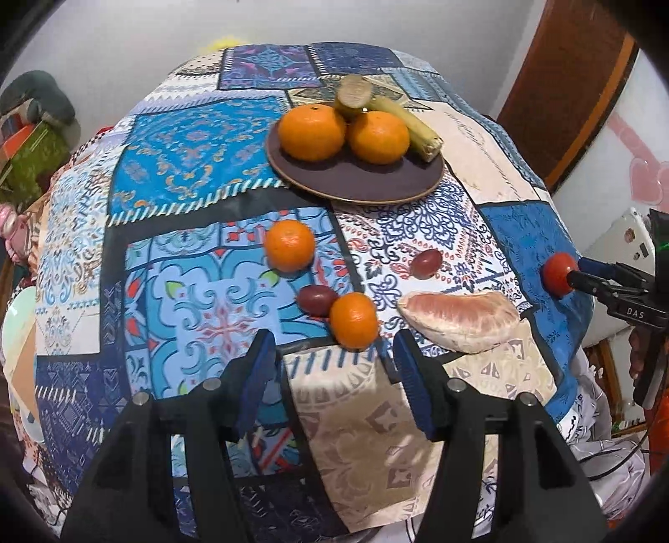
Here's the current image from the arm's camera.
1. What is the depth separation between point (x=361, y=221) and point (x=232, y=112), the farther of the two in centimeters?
about 9.3 cm
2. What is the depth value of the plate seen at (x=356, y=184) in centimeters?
about 23.7 cm
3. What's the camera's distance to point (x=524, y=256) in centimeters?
about 23.3 cm
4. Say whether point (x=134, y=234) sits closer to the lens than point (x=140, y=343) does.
nope
